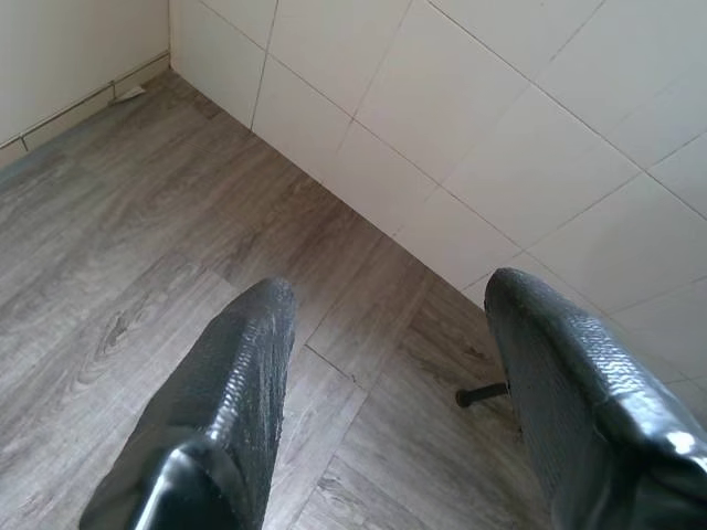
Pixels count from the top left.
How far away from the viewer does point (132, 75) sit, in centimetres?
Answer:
~89.1 cm.
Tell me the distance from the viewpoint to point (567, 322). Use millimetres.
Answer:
~70 mm.
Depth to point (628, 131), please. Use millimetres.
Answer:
~569 mm.
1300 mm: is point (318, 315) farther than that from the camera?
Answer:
No.
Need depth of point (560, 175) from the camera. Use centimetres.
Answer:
~66.4 cm.
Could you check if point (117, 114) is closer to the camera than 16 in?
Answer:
No.
